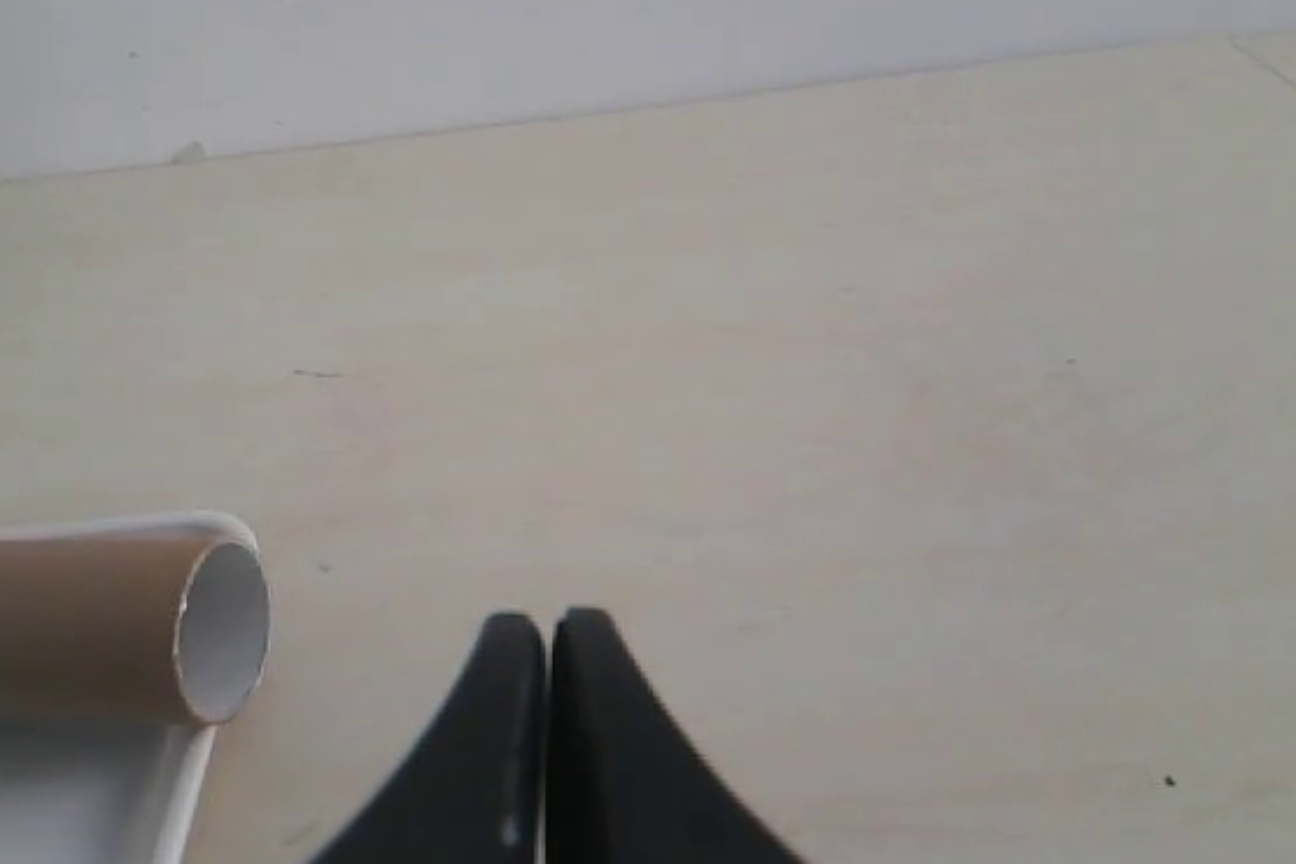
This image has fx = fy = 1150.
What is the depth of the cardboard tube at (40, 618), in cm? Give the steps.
True size: about 4.8 cm
Edges: (40, 539), (40, 718)
Apparent size = 718 - 539 = 179 px
Depth = focal length * true size / apparent size = 1150 * 4.8 / 179 = 30.8 cm
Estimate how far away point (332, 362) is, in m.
0.485
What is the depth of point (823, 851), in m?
0.283
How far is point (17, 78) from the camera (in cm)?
63.8
